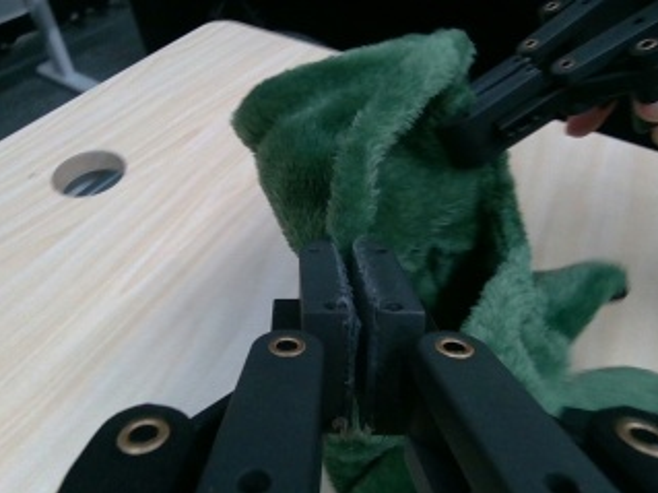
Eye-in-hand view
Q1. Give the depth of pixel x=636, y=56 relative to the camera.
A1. 15.2 centimetres

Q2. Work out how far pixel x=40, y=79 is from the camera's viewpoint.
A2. 153.9 centimetres

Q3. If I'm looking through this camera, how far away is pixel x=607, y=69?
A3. 15.8 centimetres

